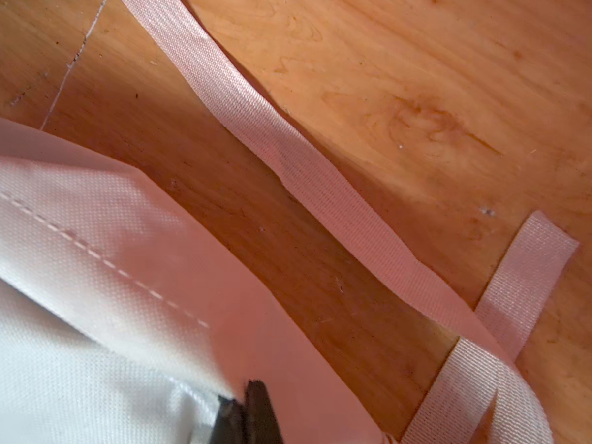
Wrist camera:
Range to the white strap @ 244,100? Give it in m. Digits only.
0.191

From this vantage point, how far off is the surface at 127,66? Give it in m. Digits only.
0.189

From the viewpoint of this shot, is the surface at 206,59 under 0.37 metres away? Answer yes or no.
yes

In this image, is the surface at 373,252 over 0.11 metres away from the camera? Answer yes or no.
yes

The surface at 389,191 is how far from the camera? Give it in m. Digits only.
0.193

From this vantage point, how far off is the surface at 365,358? Give it in m. Digits only.
0.186

What's the depth of the surface at 227,12 in this frame? Give it in m. Digits only.
0.194

